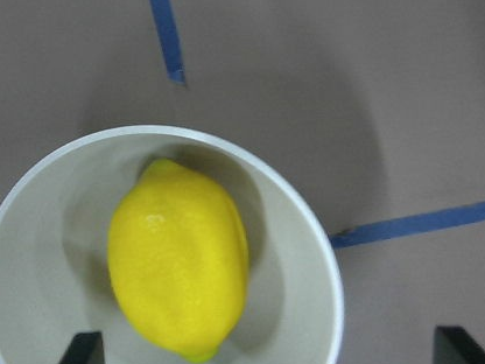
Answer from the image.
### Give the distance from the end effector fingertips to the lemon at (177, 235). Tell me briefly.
Approximately 8.4 cm.

